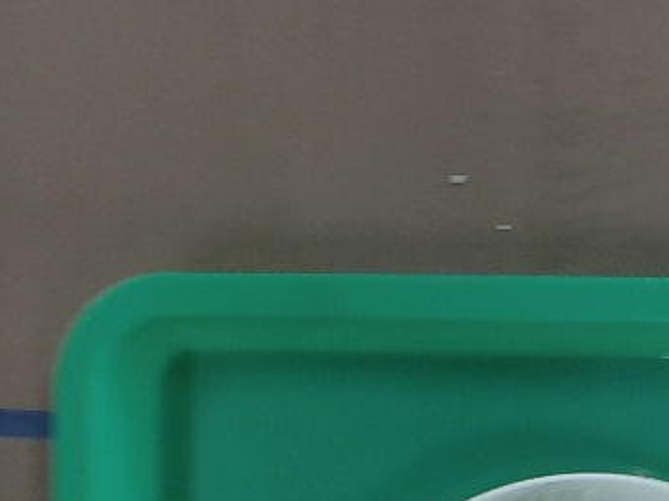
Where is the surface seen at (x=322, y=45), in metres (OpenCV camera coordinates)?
(-0.004, -0.074, 0.323)

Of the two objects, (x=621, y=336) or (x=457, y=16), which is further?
(x=457, y=16)

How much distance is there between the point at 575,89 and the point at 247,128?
11.8cm

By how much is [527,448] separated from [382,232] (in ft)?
0.292

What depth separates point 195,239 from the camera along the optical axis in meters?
0.317

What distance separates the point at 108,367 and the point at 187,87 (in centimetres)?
10.2

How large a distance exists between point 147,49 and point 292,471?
159mm

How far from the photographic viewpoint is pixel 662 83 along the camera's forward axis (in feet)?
1.021

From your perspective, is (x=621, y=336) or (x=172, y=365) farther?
(x=172, y=365)

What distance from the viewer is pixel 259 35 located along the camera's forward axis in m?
0.326

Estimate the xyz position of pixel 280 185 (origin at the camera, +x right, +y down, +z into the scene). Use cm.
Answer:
(-1.9, -2.3, 31.8)

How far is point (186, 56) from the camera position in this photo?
327mm

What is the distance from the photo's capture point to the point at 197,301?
290mm

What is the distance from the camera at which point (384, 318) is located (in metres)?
0.286

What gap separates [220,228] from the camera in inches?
12.50

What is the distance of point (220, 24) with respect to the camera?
0.327 meters

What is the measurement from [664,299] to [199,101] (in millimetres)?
173

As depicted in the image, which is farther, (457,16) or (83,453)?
(457,16)

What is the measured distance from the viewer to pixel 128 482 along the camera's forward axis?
0.992 feet

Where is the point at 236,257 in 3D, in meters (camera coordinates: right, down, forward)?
(-0.034, 0.002, 0.316)

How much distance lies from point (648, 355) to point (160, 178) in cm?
18.0
